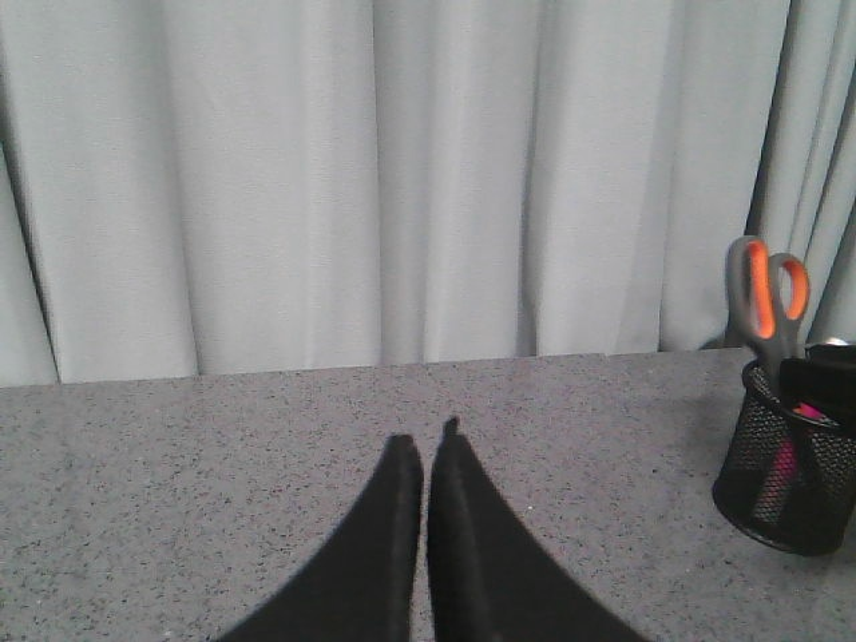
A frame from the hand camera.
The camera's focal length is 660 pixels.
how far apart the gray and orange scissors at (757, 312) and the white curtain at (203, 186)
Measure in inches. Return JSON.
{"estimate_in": 16.3}

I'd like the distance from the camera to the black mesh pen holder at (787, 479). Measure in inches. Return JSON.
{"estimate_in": 15.9}

